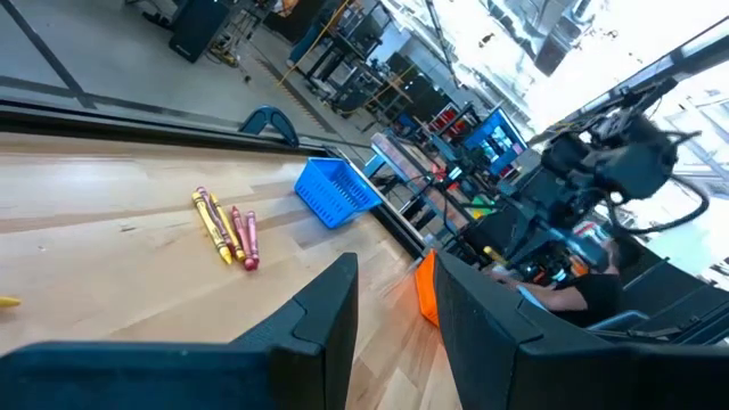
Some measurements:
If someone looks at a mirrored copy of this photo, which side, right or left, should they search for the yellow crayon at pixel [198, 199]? right
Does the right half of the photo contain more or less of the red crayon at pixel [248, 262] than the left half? less
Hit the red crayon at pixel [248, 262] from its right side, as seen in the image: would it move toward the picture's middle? no
